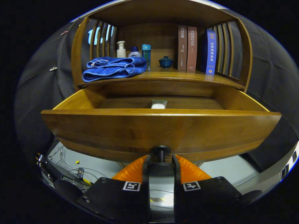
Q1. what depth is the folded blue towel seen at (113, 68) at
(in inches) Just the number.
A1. 9.4

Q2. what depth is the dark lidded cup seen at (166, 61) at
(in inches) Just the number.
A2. 15.7

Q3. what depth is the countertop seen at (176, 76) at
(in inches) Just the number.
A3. 9.5

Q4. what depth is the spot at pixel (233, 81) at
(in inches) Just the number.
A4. 9.5

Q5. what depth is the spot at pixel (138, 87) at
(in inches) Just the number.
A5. 15.7

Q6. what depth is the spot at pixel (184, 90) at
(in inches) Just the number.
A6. 15.0

